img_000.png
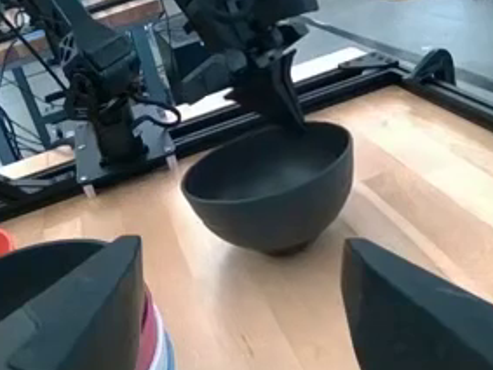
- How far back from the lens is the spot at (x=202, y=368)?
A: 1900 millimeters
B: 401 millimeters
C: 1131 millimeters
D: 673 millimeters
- B
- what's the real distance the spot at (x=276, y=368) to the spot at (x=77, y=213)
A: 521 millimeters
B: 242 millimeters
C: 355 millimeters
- C
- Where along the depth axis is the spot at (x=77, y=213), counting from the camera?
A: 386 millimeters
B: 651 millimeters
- B
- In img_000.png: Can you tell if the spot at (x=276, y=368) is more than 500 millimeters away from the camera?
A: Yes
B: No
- B
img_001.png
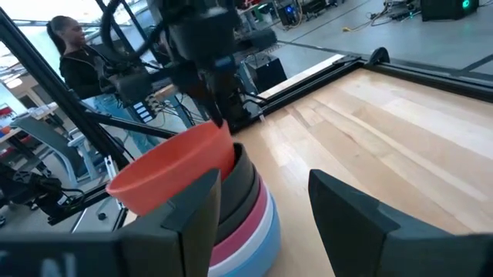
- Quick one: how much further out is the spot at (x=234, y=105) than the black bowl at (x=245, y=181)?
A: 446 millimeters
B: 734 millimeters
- A
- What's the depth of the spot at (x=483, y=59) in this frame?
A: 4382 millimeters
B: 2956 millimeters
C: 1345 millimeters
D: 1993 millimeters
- D
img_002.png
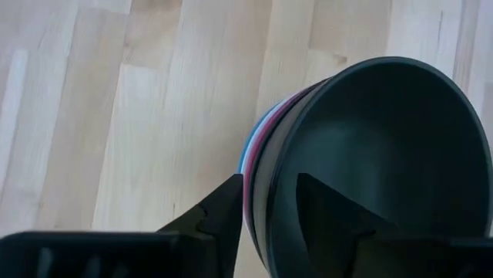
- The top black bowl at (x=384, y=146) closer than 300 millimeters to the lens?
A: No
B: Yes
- B
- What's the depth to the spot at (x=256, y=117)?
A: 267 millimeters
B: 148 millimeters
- A
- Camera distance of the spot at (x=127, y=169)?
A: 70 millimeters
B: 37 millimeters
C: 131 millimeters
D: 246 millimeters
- D
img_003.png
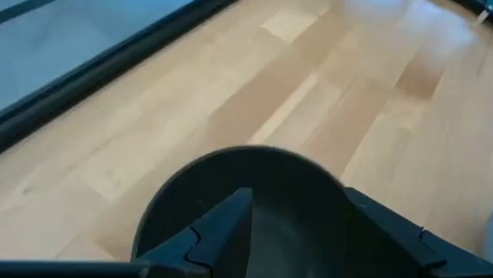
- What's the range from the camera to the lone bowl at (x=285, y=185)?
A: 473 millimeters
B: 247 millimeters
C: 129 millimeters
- B
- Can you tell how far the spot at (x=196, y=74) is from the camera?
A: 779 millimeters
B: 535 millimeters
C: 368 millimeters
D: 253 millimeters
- C
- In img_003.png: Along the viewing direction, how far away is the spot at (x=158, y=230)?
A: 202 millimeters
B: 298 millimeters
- A
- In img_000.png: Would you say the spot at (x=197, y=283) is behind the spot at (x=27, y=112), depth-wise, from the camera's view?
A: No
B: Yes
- A
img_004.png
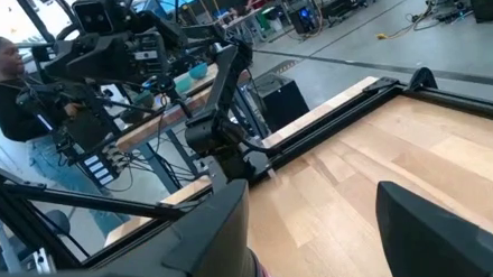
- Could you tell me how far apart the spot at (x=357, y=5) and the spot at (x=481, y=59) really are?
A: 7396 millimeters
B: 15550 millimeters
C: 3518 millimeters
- C
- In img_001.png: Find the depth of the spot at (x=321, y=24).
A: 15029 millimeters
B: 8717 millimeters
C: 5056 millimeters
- C
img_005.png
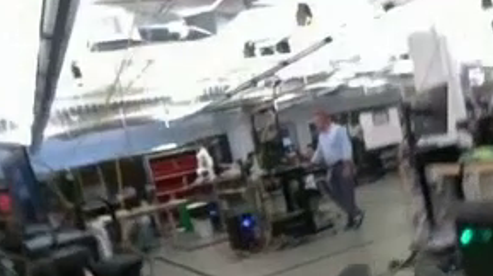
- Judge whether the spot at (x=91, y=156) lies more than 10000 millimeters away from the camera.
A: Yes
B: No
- B
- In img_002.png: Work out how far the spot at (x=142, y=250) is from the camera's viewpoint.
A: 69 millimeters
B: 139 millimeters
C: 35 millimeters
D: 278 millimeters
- C
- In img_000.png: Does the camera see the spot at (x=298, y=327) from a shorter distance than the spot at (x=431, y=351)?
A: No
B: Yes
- A
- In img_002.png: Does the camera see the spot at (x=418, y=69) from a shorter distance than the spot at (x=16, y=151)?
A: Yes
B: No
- A
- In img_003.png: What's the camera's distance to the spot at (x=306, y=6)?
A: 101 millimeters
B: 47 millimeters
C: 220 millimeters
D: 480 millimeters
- D
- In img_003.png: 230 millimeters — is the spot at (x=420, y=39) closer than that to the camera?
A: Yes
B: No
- B
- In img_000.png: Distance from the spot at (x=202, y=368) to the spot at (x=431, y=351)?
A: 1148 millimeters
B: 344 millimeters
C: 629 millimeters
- B
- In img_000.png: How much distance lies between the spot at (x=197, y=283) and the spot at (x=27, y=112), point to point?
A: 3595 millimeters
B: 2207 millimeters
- B
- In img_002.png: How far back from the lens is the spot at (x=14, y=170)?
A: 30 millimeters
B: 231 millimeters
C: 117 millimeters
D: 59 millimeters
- B
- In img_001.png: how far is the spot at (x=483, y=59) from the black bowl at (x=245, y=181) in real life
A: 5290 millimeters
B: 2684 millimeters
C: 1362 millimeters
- B
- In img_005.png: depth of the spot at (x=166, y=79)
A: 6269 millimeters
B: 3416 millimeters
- A
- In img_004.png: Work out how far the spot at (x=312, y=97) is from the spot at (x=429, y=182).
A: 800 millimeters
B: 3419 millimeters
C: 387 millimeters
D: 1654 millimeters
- B
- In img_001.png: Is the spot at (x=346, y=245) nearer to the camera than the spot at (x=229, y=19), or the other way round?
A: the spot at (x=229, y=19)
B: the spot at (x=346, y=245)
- B
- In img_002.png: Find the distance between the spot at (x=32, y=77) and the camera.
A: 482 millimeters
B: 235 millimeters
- B
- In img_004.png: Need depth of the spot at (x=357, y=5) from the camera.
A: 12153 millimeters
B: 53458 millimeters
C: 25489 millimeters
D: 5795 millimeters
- D
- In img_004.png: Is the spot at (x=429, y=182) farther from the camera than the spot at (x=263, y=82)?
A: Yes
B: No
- B
